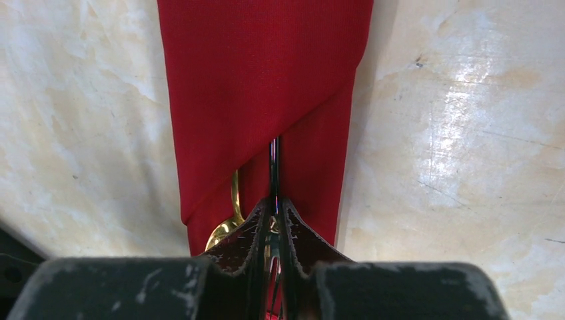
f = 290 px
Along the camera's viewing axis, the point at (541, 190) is 12 centimeters out.
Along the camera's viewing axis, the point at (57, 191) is 22 centimeters out.
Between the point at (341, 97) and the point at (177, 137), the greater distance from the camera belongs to the point at (177, 137).
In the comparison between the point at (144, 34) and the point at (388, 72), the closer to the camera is the point at (388, 72).
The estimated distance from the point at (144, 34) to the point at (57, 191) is 16 centimeters.
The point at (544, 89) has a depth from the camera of 10 centimeters.
